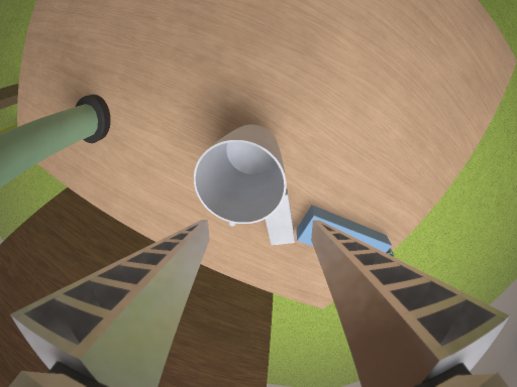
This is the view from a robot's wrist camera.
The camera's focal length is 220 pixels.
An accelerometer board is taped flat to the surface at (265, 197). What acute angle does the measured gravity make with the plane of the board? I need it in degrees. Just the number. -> 4
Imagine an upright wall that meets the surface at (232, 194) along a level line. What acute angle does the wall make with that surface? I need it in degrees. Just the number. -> 4
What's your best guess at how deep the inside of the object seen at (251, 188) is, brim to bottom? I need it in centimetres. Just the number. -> 11.2
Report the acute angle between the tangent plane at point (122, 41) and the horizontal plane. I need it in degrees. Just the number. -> 0
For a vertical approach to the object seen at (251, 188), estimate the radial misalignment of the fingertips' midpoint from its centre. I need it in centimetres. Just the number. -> 3.5
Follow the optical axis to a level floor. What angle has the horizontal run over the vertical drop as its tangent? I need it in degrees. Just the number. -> 30
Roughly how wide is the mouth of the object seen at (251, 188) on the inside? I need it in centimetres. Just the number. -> 9.1
